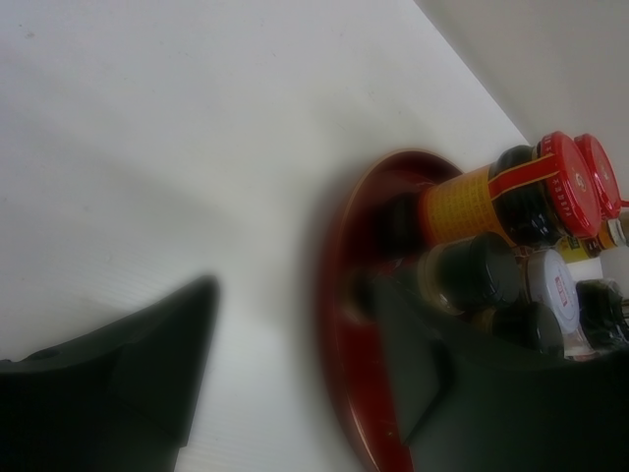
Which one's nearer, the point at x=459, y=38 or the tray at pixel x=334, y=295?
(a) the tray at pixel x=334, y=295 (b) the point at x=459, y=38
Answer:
a
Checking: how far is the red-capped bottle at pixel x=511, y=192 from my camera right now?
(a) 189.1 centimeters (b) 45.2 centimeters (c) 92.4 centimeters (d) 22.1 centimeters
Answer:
d
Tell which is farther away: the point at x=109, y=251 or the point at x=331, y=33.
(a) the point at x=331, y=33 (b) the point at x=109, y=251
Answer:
a
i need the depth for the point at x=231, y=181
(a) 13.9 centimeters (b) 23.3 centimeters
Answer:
b
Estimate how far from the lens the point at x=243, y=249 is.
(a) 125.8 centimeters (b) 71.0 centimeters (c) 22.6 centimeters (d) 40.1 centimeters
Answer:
c
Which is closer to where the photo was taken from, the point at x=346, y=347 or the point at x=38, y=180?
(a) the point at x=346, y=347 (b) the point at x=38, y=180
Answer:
b
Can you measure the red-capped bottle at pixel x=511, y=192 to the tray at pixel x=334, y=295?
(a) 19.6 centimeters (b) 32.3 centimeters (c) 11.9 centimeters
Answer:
c
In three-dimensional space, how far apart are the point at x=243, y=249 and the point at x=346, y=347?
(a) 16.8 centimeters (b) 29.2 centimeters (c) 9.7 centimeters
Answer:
c
